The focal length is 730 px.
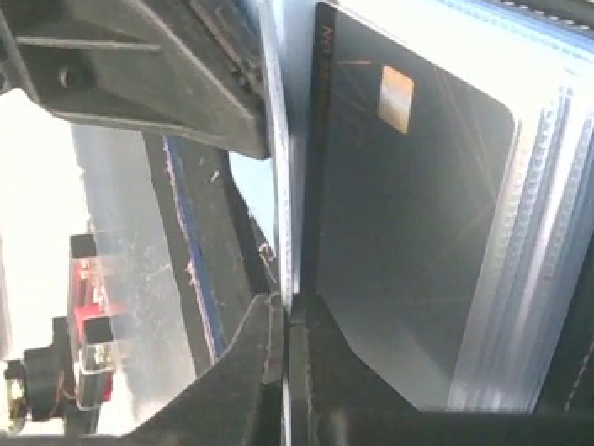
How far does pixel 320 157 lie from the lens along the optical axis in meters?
0.18

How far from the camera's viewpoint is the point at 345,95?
0.16 m

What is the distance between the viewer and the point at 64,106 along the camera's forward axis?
0.20m

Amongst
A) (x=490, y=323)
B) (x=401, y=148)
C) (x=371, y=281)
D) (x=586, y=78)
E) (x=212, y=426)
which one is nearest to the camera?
(x=212, y=426)

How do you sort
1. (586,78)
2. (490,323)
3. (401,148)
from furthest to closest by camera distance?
(401,148) > (490,323) > (586,78)

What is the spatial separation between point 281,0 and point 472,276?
0.07 metres

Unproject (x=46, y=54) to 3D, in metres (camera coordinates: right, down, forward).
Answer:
(-0.069, -0.047, 0.201)

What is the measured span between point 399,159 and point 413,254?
2.0 centimetres

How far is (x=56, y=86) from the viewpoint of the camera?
20.5cm

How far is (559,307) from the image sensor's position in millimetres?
120

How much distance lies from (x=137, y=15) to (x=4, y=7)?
0.138 ft

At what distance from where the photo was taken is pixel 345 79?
15.9cm

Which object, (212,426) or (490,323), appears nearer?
(212,426)

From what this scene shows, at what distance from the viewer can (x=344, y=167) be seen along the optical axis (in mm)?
171

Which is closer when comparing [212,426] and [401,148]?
[212,426]

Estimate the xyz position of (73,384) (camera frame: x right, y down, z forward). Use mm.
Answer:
(-312, 226, 1022)

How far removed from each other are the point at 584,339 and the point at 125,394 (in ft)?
2.33

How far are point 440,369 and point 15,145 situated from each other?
2568 mm

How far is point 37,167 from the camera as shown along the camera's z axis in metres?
2.46

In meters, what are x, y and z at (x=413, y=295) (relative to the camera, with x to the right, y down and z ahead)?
(0.024, 0.015, 0.149)

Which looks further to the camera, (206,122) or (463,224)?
(206,122)

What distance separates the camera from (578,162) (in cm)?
10.6

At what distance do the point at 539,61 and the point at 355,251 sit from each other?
0.254ft
